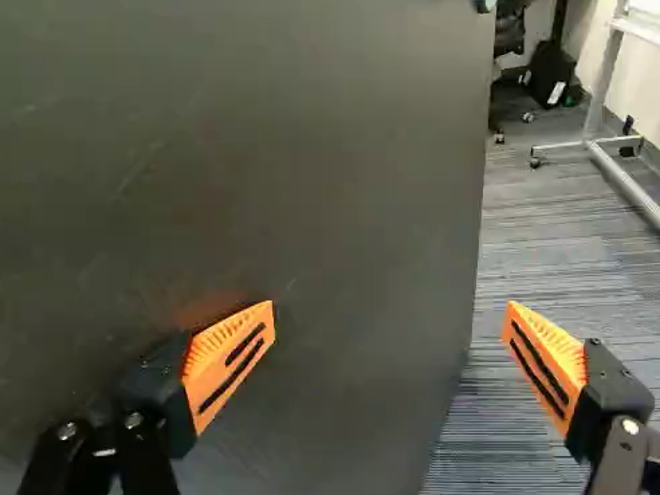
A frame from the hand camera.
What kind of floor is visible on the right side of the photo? It is a grey and blue carpeted floor with a streaky, striped pattern.
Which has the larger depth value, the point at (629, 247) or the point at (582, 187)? point at (582, 187)
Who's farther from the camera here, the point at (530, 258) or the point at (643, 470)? point at (530, 258)
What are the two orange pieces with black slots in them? They are the fingertips of the gripper.
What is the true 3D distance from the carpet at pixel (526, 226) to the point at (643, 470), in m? 1.49
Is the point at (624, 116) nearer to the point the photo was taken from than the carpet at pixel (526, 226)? No
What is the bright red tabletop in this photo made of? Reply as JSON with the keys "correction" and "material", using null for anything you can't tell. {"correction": "The large flat surface is dark grey, not bright red.", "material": null}
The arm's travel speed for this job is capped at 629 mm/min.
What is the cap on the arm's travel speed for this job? 629 mm/min
